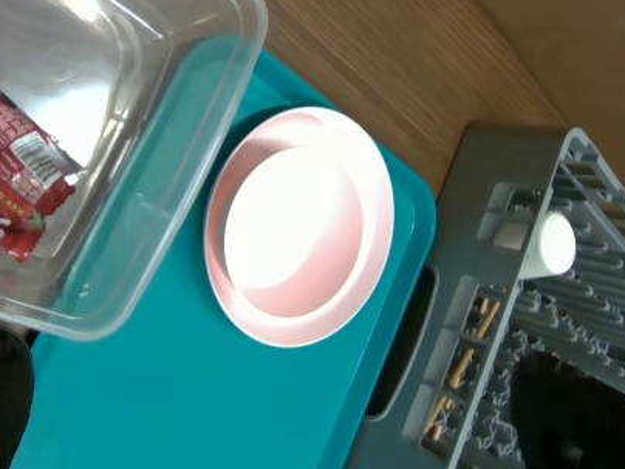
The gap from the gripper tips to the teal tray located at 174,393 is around 12 in.
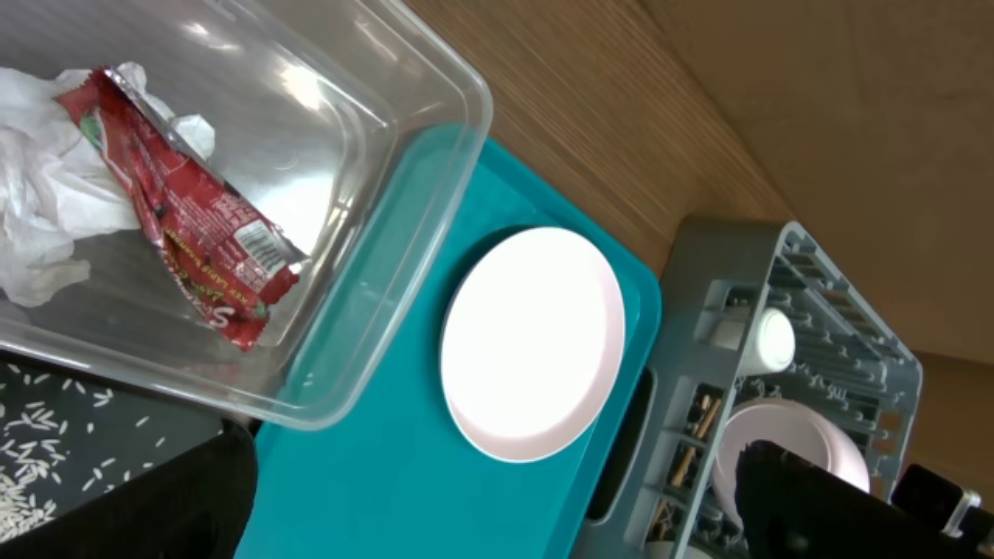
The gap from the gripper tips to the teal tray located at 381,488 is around 12 in.
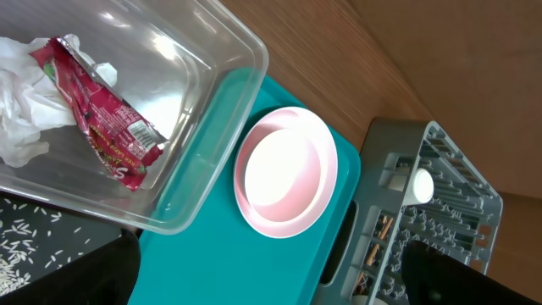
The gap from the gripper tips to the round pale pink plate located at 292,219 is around 13 in.
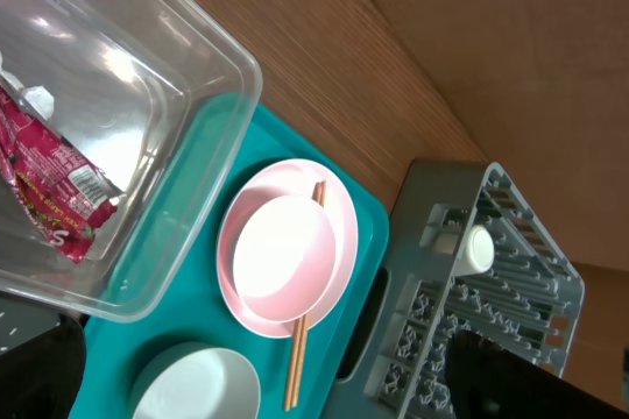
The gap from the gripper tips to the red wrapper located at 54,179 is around 9 in.
